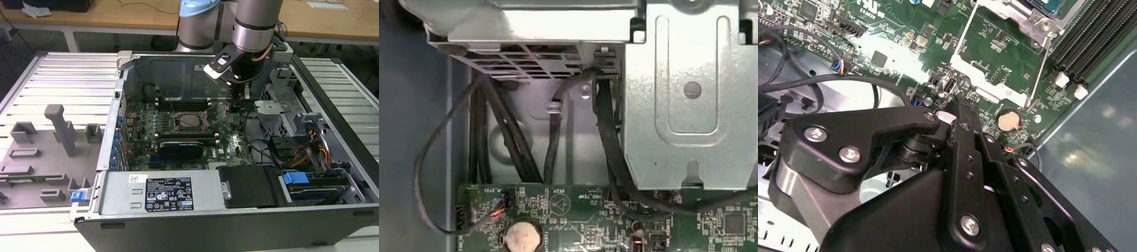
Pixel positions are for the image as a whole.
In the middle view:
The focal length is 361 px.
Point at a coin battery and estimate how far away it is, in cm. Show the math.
Pixel: (522, 237)
Edges: (510, 251), (535, 226)
Size in pixels = sqrt((535 - 510)^2 + (251 - 226)^2) = 35 px
Real size: about 2.0 cm
Depth = focal length * real size / size in pixels = 361 * 2.0 / 35 = 20.6 cm
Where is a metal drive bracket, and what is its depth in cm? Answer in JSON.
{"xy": [689, 69], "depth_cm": 12.8}
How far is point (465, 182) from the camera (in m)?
0.218
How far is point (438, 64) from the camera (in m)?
0.190
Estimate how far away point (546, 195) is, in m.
0.210
